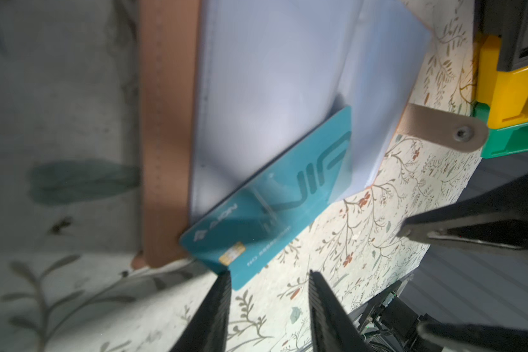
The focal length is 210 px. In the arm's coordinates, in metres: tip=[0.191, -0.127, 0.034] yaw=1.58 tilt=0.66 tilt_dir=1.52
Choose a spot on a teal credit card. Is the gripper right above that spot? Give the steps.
Teal credit card: pixel (248, 229)
Spot straight below the gripper: (258, 270)
Gap right in the image ≈ -0.004 m
Gap up in the image ≈ 0.027 m
Image right, in the arm's axes = (cos(yaw), sin(yaw)) = (cos(1.58), sin(1.58)) = (-0.009, 1.000)
Image up, in the arm's axes = (-sin(yaw), cos(yaw)) = (-1.000, -0.009)
Move = gap right · image right + gap up · image up = -0.004 · (-0.009, 1.000) + 0.027 · (-1.000, -0.009) = (-0.027, -0.004) m
Target = tip + move = (0.191, -0.127) + (-0.027, -0.004) = (0.164, -0.131) m
Length of the move = √((-0.027)² + (-0.004)²) = 0.027 m
Lined up (within 0.02 m)? 0.027 ≥ 0.02, so no
